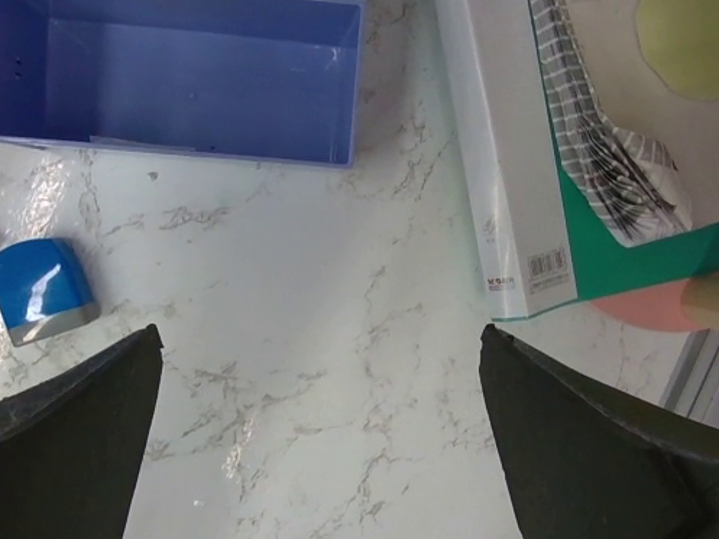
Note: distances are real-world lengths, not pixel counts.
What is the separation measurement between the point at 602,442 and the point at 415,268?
253 millimetres

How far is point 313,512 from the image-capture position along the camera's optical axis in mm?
345

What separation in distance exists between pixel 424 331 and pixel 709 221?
16.5 cm

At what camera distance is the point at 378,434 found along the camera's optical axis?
1.135 ft

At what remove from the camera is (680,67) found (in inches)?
11.34

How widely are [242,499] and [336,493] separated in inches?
2.24

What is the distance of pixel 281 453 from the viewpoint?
13.30 inches

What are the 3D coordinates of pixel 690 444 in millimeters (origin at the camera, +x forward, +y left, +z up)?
(78, -44, -23)

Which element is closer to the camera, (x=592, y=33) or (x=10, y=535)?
(x=10, y=535)

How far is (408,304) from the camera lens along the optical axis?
0.341 m

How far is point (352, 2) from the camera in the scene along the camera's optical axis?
0.247 m

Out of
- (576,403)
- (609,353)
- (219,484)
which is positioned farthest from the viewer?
(609,353)

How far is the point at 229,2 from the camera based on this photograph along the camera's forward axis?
255 millimetres

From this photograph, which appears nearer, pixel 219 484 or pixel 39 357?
pixel 39 357

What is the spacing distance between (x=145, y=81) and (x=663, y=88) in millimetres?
276

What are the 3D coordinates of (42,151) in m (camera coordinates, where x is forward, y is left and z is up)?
(0.301, 0.175, 0.066)

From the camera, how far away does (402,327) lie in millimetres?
341

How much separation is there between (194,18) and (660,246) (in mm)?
281

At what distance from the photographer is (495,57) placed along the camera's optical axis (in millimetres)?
292

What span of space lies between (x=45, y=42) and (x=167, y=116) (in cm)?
7.3

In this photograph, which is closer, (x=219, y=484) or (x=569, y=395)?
(x=569, y=395)

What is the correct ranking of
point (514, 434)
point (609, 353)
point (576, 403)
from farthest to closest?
point (609, 353), point (514, 434), point (576, 403)

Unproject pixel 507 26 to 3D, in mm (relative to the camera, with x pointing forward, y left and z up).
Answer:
(292, -75, 124)
